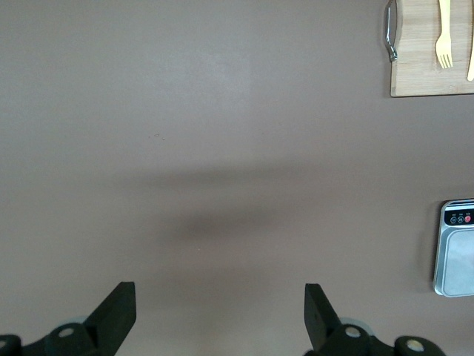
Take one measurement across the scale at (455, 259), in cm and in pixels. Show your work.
Actual span ≈ 19.9 cm
Edges: (454, 200), (454, 297)
Span in pixels = 297 − 200 = 97 px
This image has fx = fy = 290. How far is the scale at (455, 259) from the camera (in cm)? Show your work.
Depth = focal length × actual span ÷ span in pixels = 290 × 19.9 ÷ 97 = 59.5 cm
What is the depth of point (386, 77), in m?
0.501
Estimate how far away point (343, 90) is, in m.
0.501
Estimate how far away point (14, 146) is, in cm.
47.9
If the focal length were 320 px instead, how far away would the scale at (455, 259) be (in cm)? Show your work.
Depth = focal length × actual span ÷ span in pixels = 320 × 19.9 ÷ 97 = 65.6 cm
